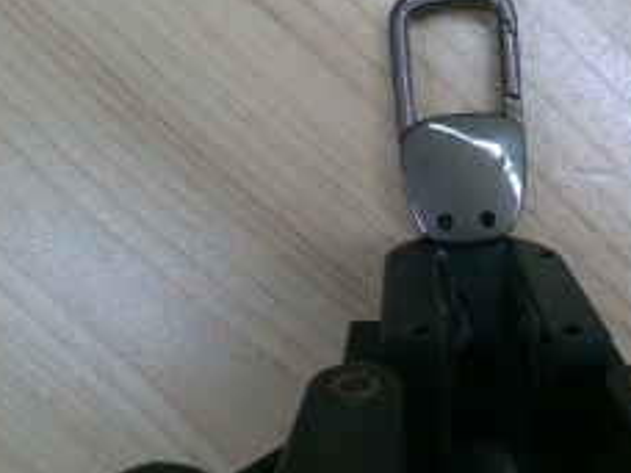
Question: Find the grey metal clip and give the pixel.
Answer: (460,65)

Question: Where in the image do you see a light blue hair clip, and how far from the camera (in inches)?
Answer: Not in view

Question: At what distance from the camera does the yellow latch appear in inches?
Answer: Not in this picture

